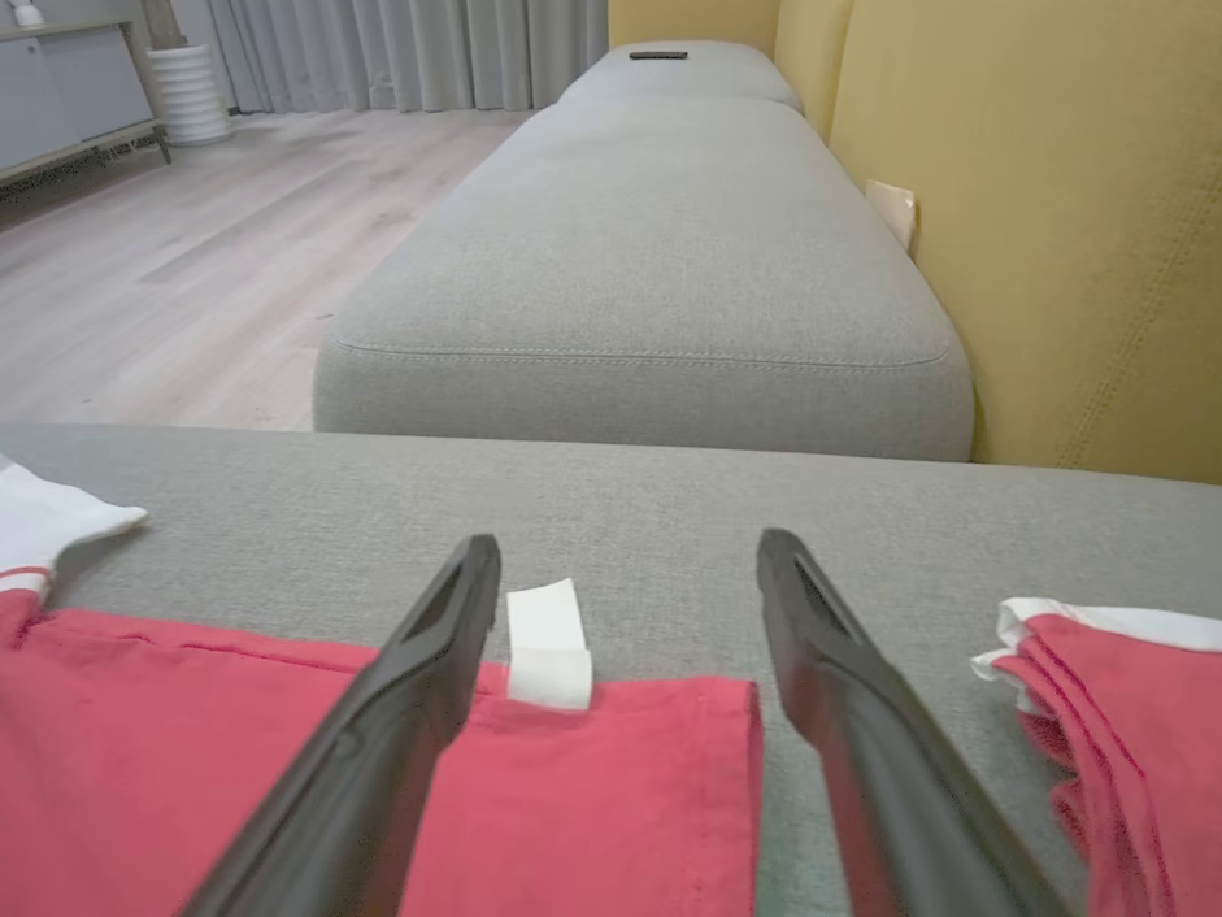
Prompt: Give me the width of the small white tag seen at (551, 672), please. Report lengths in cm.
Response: 2.5 centimetres

